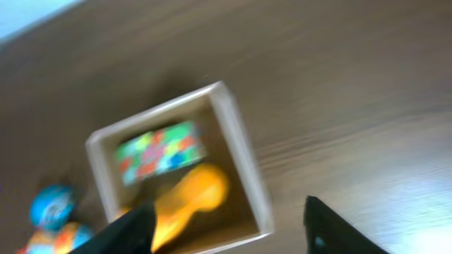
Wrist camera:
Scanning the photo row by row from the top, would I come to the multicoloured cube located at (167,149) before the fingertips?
yes
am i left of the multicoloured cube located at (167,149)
no
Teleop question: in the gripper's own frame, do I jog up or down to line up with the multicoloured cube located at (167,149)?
down
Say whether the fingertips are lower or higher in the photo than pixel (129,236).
higher
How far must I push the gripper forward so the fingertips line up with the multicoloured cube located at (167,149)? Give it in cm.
21.6 cm
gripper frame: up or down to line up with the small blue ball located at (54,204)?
down
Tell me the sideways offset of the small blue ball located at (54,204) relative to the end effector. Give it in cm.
left by 28.2 cm
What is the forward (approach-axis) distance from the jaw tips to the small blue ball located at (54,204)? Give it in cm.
21.3 cm
